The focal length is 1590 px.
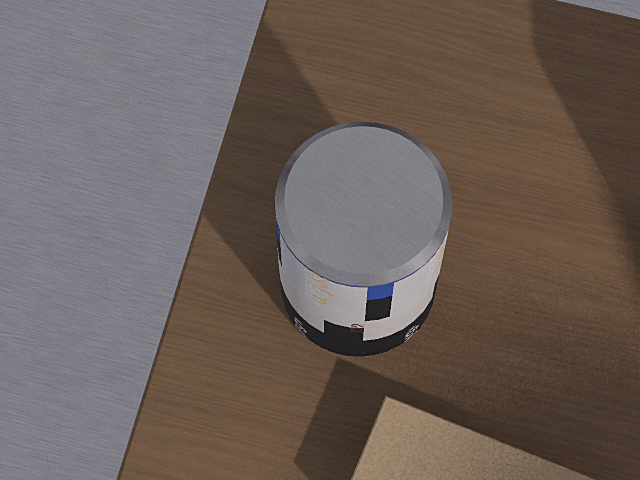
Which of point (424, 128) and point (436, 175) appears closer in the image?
point (436, 175)

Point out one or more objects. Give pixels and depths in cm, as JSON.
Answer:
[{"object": "can", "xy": [361, 236], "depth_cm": 65.5}]

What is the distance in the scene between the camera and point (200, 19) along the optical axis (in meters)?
1.774

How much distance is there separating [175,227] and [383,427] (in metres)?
1.003

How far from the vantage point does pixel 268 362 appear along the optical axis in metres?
0.750

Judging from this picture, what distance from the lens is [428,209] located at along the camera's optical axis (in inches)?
25.94

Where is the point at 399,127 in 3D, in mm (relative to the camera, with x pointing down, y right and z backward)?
(-56, 40, -793)

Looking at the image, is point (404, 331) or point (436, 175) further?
point (404, 331)

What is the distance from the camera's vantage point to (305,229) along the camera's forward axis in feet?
2.151

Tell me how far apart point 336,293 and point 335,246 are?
0.075ft

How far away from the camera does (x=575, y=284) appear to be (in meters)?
0.764

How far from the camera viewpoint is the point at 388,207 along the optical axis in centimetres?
65.9

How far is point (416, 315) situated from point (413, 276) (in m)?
0.065

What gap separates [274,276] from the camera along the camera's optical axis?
76.5cm

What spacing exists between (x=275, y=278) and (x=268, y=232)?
24mm

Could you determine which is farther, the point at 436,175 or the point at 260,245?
the point at 260,245

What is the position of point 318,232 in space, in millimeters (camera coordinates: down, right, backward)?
(-3, -1, -655)

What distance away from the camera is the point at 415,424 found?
0.705m
